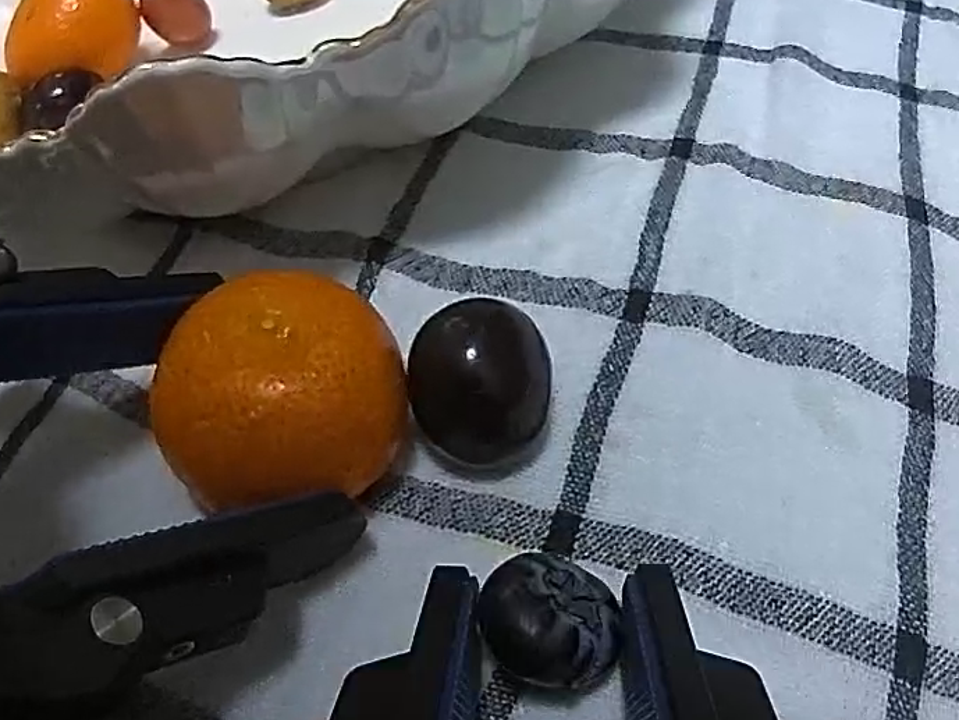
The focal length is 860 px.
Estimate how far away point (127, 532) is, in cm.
14.6
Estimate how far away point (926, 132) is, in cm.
20.2
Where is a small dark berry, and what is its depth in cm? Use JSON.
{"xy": [553, 639], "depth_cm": 11.2}
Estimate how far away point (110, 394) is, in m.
0.168
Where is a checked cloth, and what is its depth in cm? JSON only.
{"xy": [883, 288], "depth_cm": 16.9}
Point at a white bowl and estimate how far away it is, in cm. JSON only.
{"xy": [479, 42], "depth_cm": 15.4}
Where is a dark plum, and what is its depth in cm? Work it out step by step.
Location: (479, 382)
Opposite edges: (480, 297), (480, 476)
Size in pixels = 476 − 297 = 179 px
Real size ≈ 3.1 cm
Depth = focal length × real size / size in pixels = 860 × 3.1 / 179 = 14.9 cm
